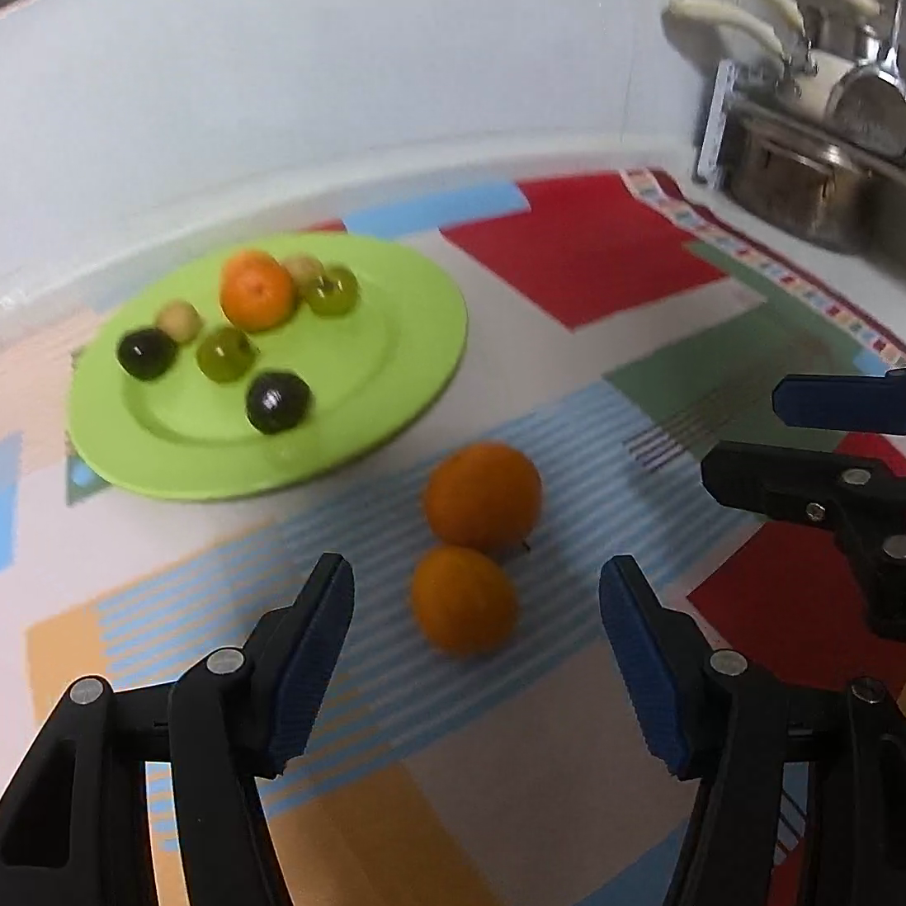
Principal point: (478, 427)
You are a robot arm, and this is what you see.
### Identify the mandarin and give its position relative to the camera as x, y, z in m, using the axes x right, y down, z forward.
[-0.111, -0.072, 0.235]

